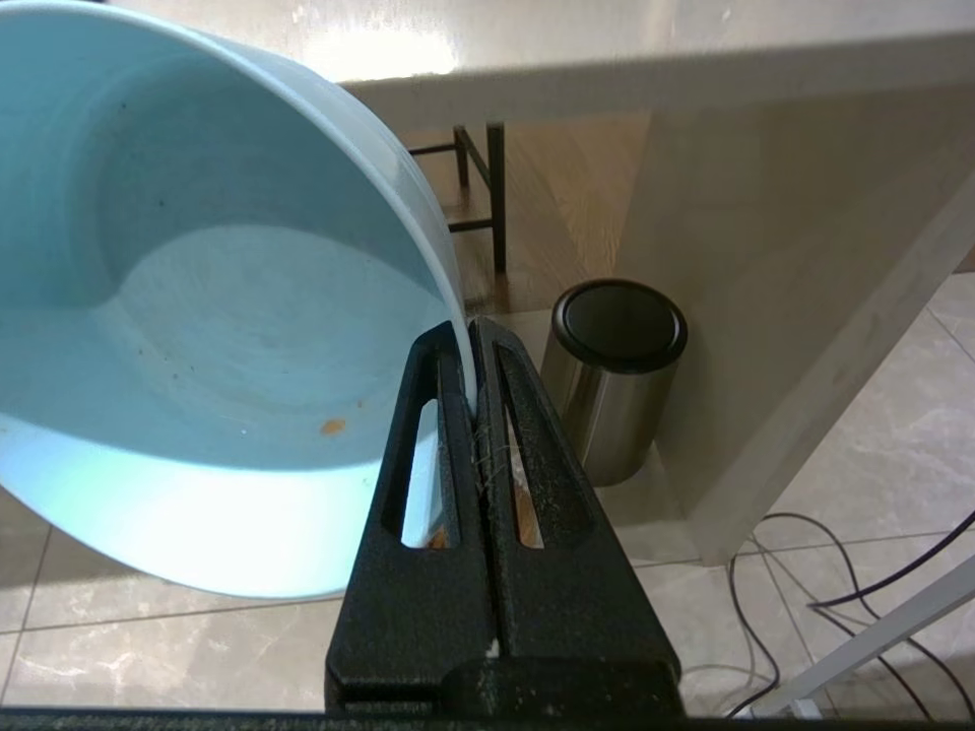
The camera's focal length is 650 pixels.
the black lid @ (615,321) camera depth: 100cm
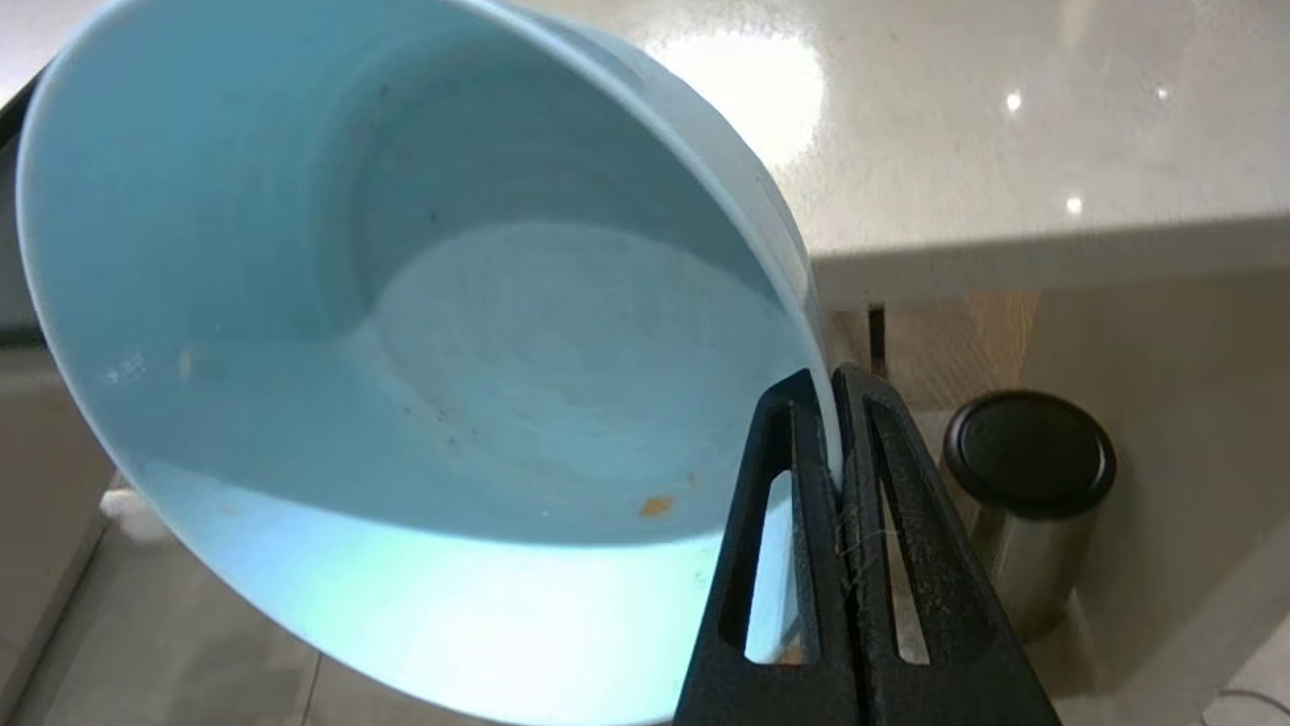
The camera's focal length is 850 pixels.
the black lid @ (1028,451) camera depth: 102cm
